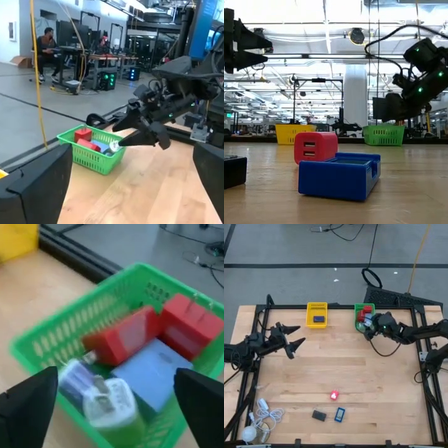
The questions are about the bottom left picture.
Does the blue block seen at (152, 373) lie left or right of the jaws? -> For the blue block seen at (152, 373), it's right.
